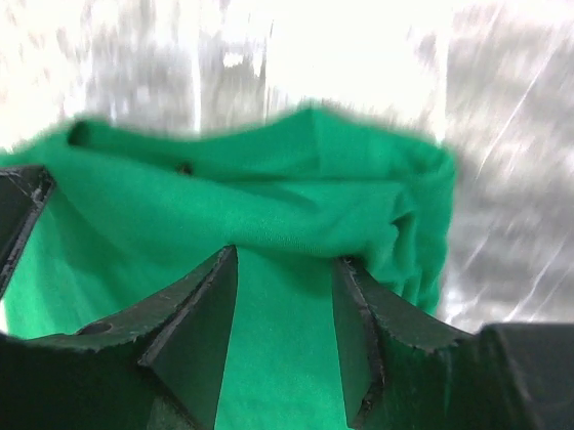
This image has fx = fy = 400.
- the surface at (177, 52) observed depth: 0.185 meters
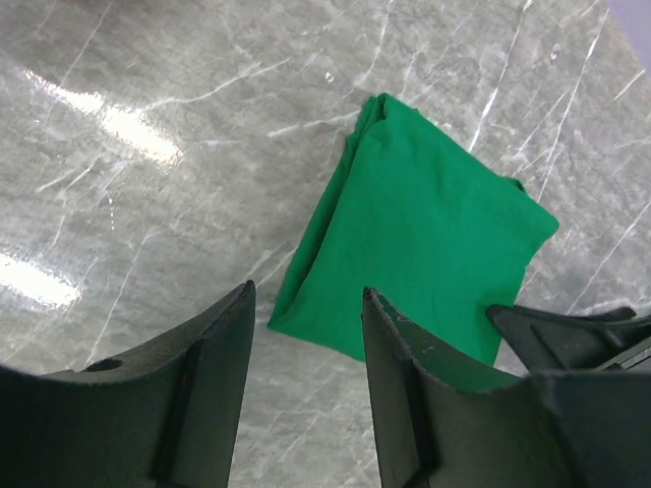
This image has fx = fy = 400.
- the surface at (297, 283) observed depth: 0.312 meters
